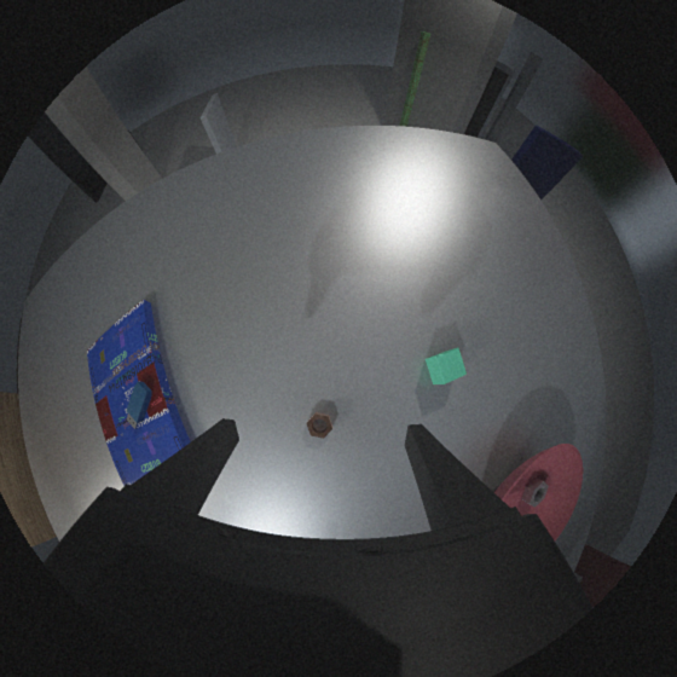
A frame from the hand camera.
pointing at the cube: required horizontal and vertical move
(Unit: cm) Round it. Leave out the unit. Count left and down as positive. [-8, -1]
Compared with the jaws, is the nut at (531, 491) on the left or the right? right
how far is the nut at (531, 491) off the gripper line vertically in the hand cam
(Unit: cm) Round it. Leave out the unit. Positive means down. 11
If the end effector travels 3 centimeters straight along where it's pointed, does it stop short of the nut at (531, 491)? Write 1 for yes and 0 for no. 0
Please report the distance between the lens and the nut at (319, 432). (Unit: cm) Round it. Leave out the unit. 15
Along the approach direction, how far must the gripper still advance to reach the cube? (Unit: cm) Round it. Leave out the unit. 6
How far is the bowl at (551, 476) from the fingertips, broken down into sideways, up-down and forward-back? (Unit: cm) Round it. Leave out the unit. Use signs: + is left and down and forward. [-23, 11, 2]
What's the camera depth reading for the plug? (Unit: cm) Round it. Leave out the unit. 14
